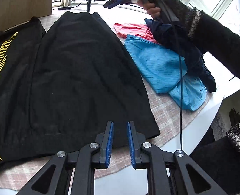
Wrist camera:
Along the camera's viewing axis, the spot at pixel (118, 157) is 151 millimetres out.
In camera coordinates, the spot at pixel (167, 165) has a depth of 61 millimetres.
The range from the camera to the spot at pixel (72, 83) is 175 millimetres.
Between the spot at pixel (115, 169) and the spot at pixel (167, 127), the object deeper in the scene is the spot at pixel (167, 127).
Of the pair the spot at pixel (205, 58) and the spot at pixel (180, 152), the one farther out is the spot at pixel (205, 58).
